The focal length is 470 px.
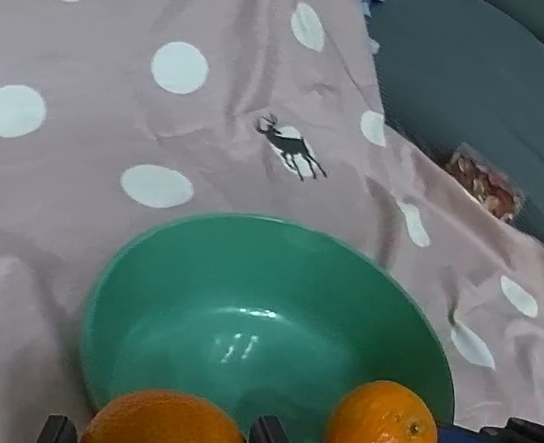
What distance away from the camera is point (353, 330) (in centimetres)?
32.3

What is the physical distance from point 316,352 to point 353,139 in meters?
0.39

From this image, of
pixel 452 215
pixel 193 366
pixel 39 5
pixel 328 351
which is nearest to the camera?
pixel 193 366

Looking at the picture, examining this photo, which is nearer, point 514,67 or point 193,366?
point 193,366

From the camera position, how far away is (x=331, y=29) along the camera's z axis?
62.1cm

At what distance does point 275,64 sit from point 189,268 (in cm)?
36.9

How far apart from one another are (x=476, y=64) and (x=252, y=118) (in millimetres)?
420

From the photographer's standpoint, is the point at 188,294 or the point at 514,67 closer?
the point at 188,294

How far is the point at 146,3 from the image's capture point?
53.0cm

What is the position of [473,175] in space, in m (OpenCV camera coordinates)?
(0.290, -0.073, 0.624)

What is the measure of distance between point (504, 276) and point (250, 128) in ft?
1.26

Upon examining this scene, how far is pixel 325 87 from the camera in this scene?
61.9 centimetres

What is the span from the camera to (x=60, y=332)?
0.811 ft

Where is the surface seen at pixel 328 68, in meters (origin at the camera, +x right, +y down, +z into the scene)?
(0.085, -0.211, 0.622)

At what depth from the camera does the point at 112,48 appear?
509 mm

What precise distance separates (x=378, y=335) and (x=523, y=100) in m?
0.57

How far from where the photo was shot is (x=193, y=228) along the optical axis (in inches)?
11.33

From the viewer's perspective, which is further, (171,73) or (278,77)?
(278,77)

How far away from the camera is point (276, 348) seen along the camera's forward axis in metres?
0.32

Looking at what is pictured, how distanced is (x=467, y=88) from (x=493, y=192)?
183 millimetres

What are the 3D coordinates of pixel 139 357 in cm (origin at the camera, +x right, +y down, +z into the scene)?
(-8.0, 8.3, 26.8)

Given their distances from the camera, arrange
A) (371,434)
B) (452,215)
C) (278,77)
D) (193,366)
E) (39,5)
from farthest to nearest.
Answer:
(452,215) → (278,77) → (39,5) → (193,366) → (371,434)

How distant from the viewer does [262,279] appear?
0.33m
